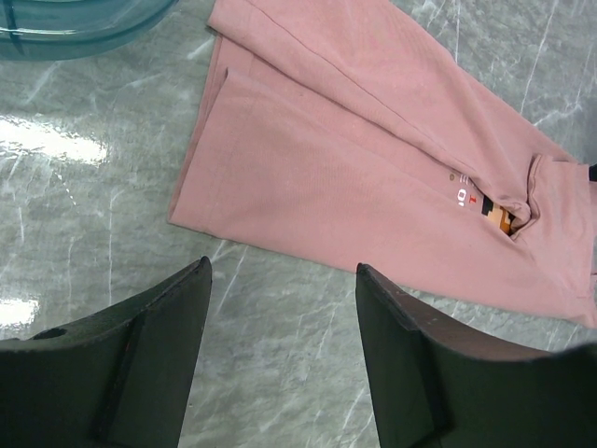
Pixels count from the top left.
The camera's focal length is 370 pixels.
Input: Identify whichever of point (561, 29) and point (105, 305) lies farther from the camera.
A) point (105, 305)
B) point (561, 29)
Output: B) point (561, 29)
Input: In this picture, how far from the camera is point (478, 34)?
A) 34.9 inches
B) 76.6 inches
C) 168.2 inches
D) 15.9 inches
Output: D) 15.9 inches
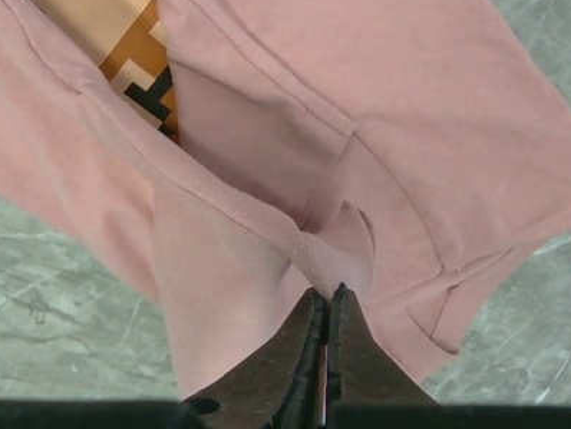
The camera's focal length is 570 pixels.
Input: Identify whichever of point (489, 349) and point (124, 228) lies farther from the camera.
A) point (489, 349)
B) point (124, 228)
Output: A) point (489, 349)
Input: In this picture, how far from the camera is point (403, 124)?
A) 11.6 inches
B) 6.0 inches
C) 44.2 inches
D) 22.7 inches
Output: A) 11.6 inches
